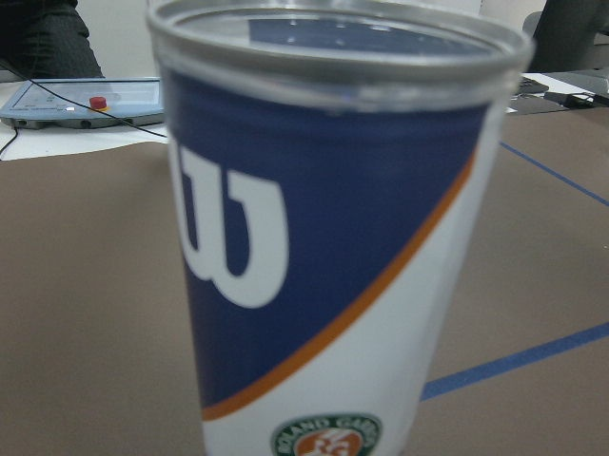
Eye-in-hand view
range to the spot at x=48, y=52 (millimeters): 1153
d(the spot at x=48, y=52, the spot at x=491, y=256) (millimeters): 1235
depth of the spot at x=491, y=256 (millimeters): 388
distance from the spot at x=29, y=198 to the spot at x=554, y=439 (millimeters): 463
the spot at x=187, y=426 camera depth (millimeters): 240
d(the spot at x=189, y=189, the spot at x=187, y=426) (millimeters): 193
